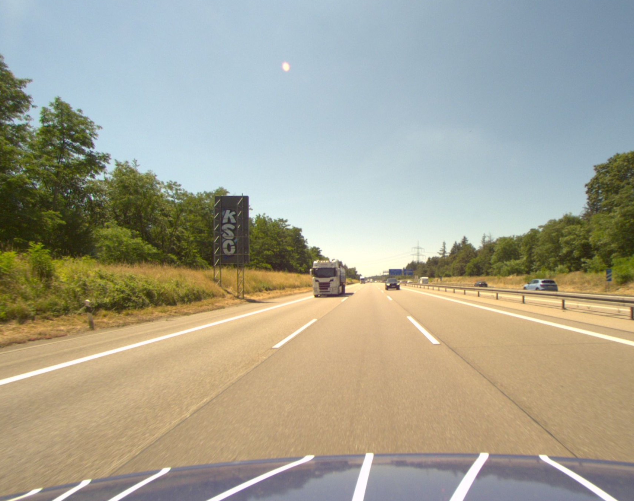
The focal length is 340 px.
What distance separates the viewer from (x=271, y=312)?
62.9ft

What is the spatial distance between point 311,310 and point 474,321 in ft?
31.7

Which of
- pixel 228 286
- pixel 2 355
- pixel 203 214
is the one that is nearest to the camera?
pixel 2 355

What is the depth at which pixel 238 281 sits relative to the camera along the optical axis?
34.3m

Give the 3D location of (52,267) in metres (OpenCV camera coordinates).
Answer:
(-10.76, 0.83, 16.08)

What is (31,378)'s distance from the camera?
7151 mm

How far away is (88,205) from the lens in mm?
45967

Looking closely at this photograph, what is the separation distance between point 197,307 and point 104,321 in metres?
7.13

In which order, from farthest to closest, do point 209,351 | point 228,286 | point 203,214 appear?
point 203,214 > point 228,286 > point 209,351

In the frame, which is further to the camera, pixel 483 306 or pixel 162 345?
pixel 483 306

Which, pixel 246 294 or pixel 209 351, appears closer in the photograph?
pixel 209 351

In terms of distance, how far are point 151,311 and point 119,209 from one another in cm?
4234

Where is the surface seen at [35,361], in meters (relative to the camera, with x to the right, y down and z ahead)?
(-6.41, 2.65, 8.79)

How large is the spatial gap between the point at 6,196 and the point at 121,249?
841 centimetres

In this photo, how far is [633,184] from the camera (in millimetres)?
45769

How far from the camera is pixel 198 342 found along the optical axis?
33.0 ft

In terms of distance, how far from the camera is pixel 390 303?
21.7 meters

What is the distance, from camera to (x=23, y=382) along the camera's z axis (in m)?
7.09

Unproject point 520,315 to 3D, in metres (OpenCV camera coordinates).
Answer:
(8.10, 2.56, 12.15)

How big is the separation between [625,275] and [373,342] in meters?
42.1

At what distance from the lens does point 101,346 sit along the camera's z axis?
1054 centimetres

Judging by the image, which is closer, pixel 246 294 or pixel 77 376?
pixel 77 376

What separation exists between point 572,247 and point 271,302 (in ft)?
202
